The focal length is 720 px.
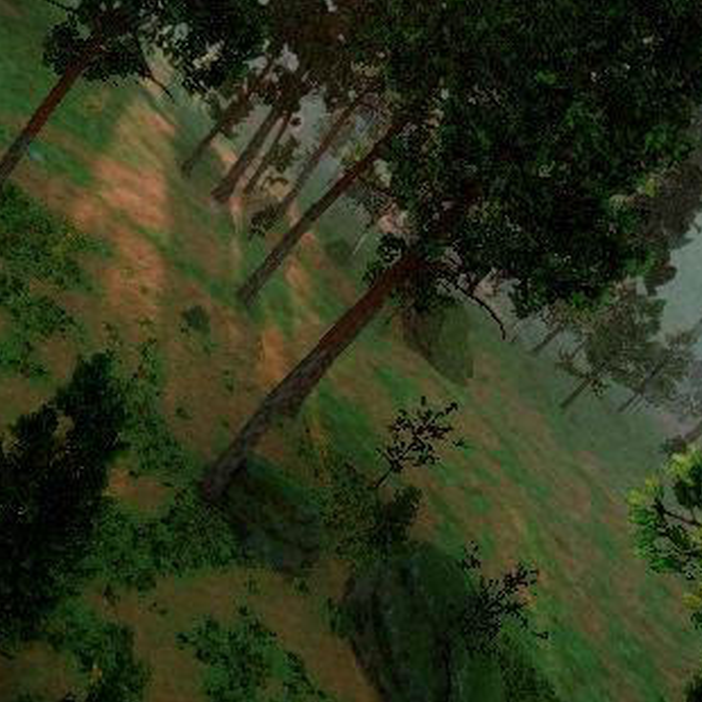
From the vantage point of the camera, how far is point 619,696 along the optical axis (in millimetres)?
40026

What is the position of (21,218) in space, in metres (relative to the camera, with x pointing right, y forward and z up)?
(-15.86, 33.56, 6.44)

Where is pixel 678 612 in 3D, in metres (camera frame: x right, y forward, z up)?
(22.41, 54.75, -17.41)

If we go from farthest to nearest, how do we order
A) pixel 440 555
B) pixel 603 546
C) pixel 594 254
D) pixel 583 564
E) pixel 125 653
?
pixel 603 546 → pixel 583 564 → pixel 440 555 → pixel 594 254 → pixel 125 653

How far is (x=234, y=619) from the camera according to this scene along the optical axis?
26209 millimetres

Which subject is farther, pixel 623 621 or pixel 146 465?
pixel 623 621

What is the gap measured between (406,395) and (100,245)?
24.4 m

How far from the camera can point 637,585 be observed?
54040 millimetres

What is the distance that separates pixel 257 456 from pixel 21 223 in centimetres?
1557

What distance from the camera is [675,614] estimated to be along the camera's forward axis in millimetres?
54119

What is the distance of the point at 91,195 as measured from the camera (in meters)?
40.9

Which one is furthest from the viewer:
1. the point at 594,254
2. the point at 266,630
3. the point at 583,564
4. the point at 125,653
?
the point at 583,564

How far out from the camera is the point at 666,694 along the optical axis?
43103mm

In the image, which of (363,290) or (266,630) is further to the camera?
(363,290)

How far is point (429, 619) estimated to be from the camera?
2998 centimetres

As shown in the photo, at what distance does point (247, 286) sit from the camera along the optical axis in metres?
45.3

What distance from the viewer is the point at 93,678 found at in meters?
12.5

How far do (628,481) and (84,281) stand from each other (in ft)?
184

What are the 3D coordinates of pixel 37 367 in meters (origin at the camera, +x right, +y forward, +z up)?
(-12.00, 27.58, -0.51)

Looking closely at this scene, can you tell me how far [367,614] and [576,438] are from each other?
46.1 meters

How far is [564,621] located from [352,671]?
18058 millimetres

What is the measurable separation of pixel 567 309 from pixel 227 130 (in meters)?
36.9

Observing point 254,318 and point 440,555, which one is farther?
point 254,318
